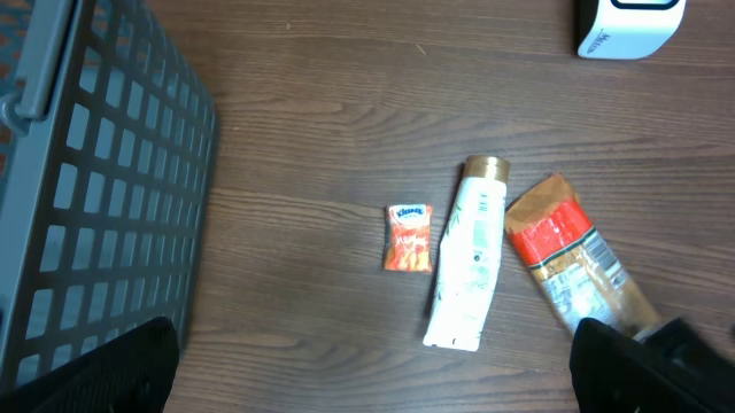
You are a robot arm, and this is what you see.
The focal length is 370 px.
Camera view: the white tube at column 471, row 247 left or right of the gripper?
right
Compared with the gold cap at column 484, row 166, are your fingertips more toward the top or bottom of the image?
bottom
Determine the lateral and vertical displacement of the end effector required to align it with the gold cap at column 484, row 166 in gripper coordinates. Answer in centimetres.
12.6 cm to the right, then 6.7 cm down
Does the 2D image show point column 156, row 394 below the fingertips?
yes
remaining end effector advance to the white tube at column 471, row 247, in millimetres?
around 268 mm
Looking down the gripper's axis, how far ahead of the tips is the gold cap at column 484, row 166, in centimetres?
around 31.6 cm
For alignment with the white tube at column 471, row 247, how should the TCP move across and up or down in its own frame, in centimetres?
10.9 cm to the right, then 14.0 cm down
